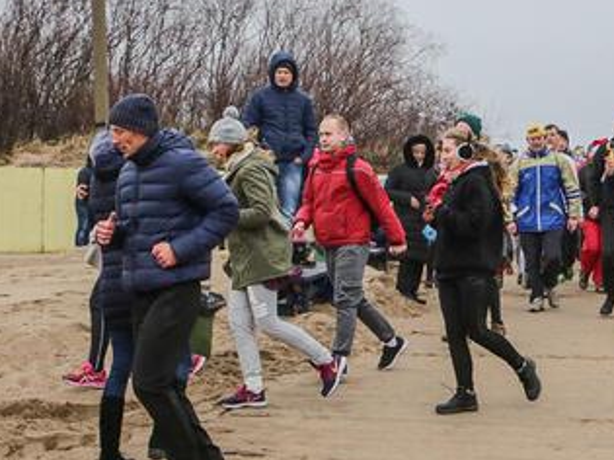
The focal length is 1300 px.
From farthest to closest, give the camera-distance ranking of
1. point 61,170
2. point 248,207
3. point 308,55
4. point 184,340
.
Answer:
point 308,55 > point 61,170 > point 248,207 > point 184,340

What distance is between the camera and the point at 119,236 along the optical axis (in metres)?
6.31

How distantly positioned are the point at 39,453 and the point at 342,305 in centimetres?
264

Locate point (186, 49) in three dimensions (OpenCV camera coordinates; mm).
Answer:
(-3452, -5182, 38300)

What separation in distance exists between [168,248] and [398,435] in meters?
2.39

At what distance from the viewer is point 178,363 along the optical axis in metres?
5.86

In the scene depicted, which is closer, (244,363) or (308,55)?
(244,363)

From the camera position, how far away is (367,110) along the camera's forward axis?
132 feet

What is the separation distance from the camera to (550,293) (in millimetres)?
15316

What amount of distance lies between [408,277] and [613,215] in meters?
3.00

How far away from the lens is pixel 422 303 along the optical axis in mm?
15570

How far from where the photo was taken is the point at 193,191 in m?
5.84

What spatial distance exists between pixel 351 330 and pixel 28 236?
18928 mm

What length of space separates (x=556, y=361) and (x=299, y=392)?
8.75 feet

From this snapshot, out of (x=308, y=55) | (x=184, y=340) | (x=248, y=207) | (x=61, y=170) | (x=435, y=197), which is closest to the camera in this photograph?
(x=184, y=340)

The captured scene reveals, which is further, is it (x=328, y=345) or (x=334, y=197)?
(x=328, y=345)

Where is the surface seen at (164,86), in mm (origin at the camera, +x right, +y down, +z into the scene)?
(-3984, -4024, 37457)

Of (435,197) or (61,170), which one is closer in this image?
(435,197)

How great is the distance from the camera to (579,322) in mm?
13581

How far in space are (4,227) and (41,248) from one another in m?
0.87

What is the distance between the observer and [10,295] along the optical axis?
15052 millimetres

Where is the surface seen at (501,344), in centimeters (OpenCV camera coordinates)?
(125, 73, 823)

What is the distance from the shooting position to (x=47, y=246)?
2743 cm
